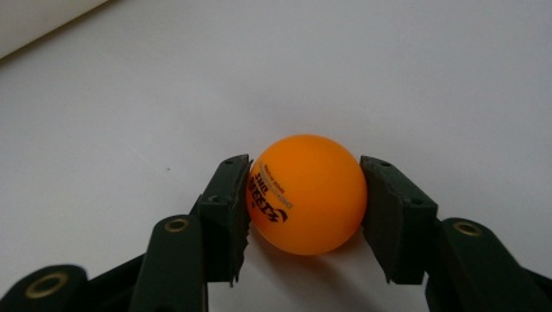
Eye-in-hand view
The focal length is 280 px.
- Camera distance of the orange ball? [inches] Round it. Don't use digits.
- three inches
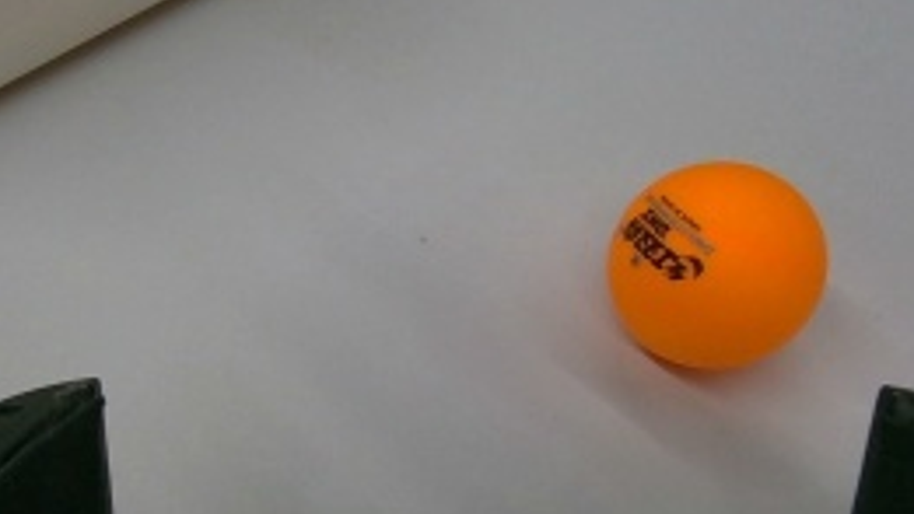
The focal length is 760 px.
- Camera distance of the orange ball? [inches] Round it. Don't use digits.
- five inches
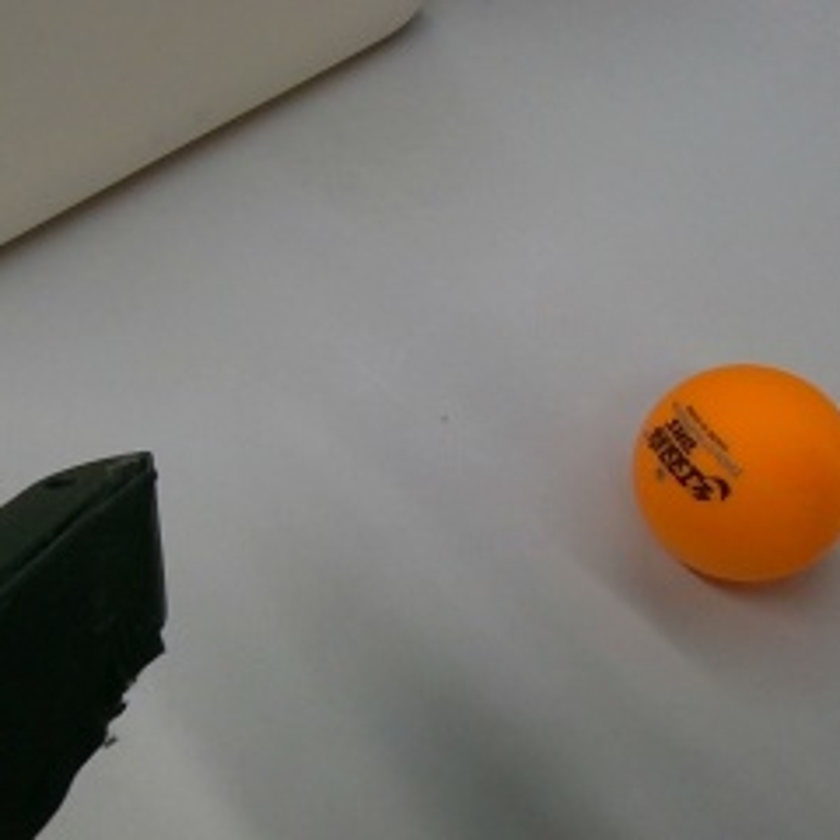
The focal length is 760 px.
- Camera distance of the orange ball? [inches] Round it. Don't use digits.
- five inches
